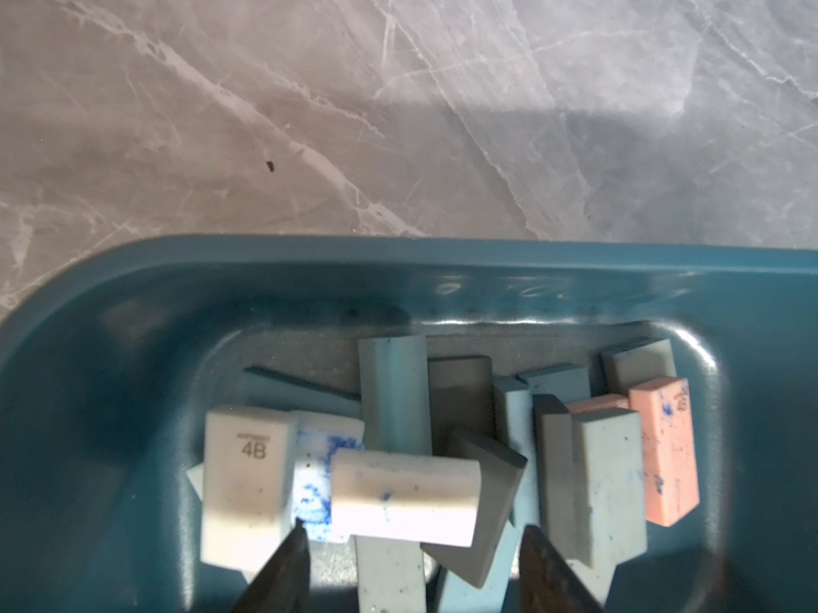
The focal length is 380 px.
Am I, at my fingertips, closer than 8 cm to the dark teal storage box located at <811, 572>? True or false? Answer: false
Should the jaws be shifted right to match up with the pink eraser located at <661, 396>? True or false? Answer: true
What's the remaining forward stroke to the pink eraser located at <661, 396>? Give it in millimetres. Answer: About 44 mm.
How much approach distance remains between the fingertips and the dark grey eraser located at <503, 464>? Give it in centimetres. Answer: The dark grey eraser located at <503, 464> is 2.6 cm ahead.
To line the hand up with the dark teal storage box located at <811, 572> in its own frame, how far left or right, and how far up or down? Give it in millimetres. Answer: The sideways and vertical offset from the gripper's axis to the dark teal storage box located at <811, 572> is 139 mm to the right and 43 mm down.
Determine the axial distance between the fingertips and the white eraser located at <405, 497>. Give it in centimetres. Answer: About 1.7 cm, forward only.
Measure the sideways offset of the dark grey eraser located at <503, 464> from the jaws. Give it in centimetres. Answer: 2.7 cm to the right to line up with the dark grey eraser located at <503, 464>.
